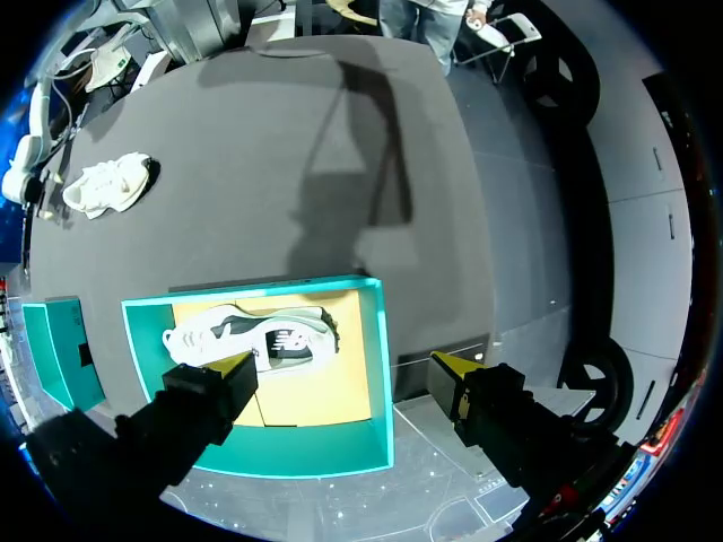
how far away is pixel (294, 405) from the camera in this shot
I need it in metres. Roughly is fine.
0.4 m
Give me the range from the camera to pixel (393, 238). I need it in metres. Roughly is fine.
0.4 m
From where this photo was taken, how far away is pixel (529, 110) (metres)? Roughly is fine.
1.3 m
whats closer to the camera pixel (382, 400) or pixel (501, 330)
pixel (382, 400)
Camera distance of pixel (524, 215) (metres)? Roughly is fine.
1.3 m
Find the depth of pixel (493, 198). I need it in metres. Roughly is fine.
1.3 m
